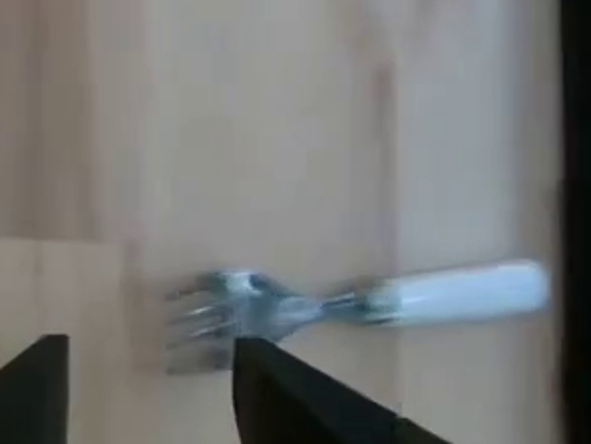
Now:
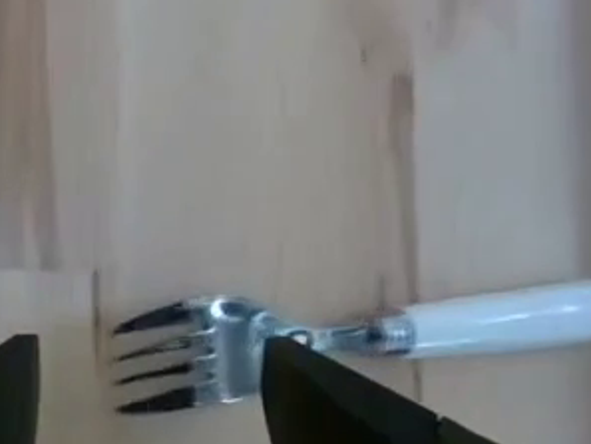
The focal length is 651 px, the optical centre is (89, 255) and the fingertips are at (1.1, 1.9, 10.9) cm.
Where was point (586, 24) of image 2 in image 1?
[528, 27]
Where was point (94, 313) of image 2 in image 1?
[125, 284]
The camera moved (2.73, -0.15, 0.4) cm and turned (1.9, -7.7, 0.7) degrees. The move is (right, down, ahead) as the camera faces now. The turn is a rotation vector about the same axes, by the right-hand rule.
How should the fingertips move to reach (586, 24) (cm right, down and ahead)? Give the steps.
In image 1: (528, 27)
Lens distortion: small
Without the rotation = (528, 27) rotated by (-1.9, 7.7, -0.7) degrees = (659, 21)
Parallax in x = 659 - 586 = 73 px
Pixels from centre = 659 - 89 = 570 px
Depth = (focal length · move right - pixels from centre · move ahead) / parallax = (651 · 2.73 - 570 · 0.4) / 73 = (1777.23 - 228) / 73 = 1549.23 / 73 = 21.2 cm
Right of the camera ≈ 16.4 cm
Down from the camera ≈ -7.6 cm
Offset = (right, down, depth) - fingertips = (16.4, -7.6, 21.2) - (1.1, 1.9, 10.9) = (15.3, -9.5, 10.3) cm
Between the fingers? no
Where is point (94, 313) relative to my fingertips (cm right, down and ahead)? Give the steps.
In image 1: (125, 284)
Lens distortion: small
Without the rotation = (125, 284) rotated by (-1.9, 7.7, -0.7) degrees = (215, 305)
Parallax in x = 215 - 94 = 121 px
Pixels from centre = 215 - 89 = 126 px
Depth = (focal length · move right - pixels from centre · move ahead) / parallax = (651 · 2.73 - 126 · 0.4) / 121 = (1777.23 - 50.4) / 121 = 1726.83 / 121 = 14.3 cm
Right of the camera = (x - centre x) · depth / focal length = (94 - 89) · 14.3 / 651 = 0.1 cm
Down from the camera = (y - centre y) · depth / focal length = (313 - 255) · 14.3 / 651 = 1.3 cm
Offset = (right, down, depth) - fingertips = (0.1, 1.3, 14.3) - (1.1, 1.9, 10.9) = (-1.0, -0.6, 3.4) cm
Between the fingers? no
